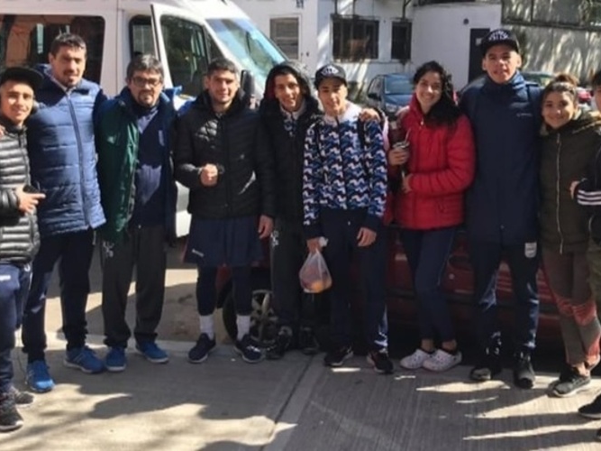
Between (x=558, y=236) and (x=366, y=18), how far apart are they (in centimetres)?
2504

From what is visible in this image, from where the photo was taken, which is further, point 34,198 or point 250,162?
point 250,162

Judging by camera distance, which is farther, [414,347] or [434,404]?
[414,347]

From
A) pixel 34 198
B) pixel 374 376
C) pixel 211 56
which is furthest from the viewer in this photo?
pixel 211 56

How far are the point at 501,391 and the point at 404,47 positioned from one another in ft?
88.1

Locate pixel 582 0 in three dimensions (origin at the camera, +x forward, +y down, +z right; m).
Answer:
(34.12, -9.33, 11.71)

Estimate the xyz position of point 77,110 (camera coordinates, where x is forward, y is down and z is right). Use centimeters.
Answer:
(467, -65, -126)

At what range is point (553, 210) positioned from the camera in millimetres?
4485

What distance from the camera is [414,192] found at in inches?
188

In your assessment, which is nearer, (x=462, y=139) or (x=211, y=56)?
(x=462, y=139)

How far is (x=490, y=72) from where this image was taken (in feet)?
14.9

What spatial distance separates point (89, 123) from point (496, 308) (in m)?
2.63

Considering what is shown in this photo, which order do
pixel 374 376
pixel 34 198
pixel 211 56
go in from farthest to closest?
pixel 211 56 → pixel 374 376 → pixel 34 198

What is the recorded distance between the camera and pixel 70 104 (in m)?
4.65

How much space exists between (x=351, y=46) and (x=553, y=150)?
24.3 metres

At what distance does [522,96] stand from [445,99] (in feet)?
1.39

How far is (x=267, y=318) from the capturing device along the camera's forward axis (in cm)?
550

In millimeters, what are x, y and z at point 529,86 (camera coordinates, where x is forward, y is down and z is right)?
(4651, -787, 1294)

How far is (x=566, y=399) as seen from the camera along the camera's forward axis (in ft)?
15.1

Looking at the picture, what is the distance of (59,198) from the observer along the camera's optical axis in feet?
15.1

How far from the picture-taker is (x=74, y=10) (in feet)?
27.1

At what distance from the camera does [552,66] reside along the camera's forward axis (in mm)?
33612

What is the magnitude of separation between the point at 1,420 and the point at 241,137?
208cm
